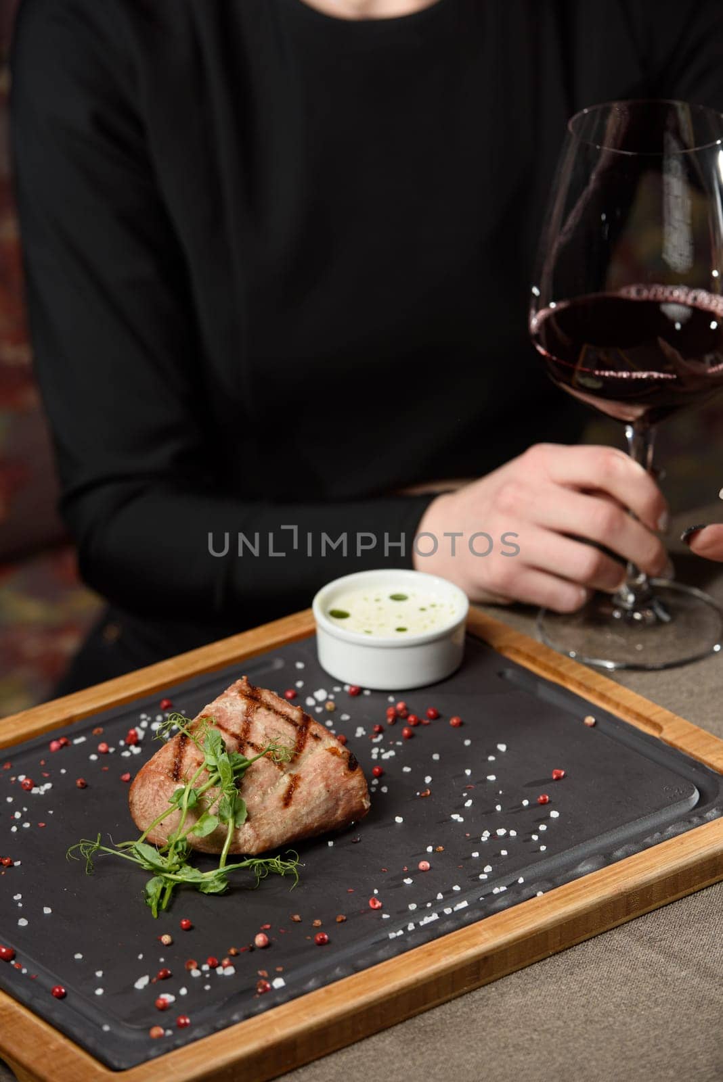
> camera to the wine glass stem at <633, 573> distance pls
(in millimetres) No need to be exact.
1021mm
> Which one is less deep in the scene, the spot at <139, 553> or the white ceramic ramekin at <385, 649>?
the white ceramic ramekin at <385, 649>
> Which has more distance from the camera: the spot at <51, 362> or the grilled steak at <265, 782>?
the spot at <51, 362>
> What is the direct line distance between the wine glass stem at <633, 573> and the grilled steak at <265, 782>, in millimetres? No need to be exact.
278mm
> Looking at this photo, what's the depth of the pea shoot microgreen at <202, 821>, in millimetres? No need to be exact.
811mm
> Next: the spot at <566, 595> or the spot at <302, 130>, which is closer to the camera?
the spot at <566, 595>
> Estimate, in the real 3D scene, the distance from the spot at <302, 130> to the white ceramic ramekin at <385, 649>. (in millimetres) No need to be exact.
421mm
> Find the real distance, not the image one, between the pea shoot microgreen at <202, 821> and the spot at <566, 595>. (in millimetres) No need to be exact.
273mm
